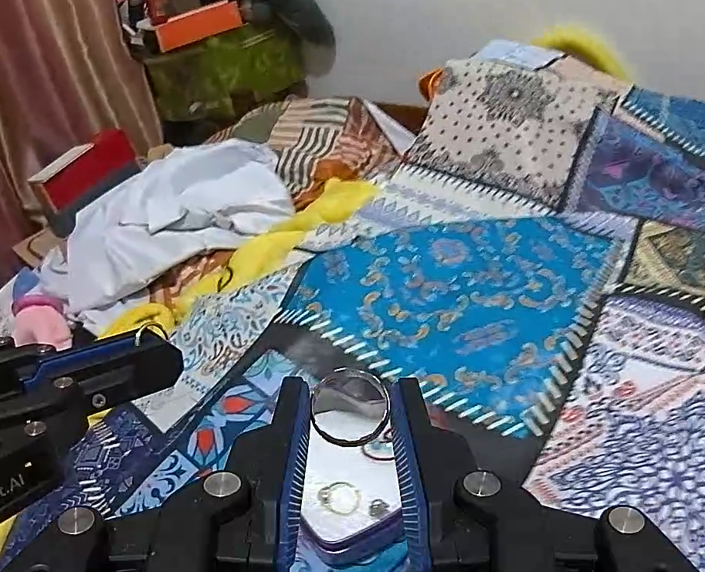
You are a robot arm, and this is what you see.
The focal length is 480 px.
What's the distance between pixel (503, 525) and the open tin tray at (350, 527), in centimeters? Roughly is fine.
~17 cm
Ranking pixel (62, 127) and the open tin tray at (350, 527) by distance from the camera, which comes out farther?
pixel (62, 127)
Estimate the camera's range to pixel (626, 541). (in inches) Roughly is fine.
~2 in
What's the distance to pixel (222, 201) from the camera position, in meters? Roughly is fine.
~0.85 m
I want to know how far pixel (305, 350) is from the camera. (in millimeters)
~329 mm
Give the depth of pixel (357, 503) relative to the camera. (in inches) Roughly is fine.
~9 in
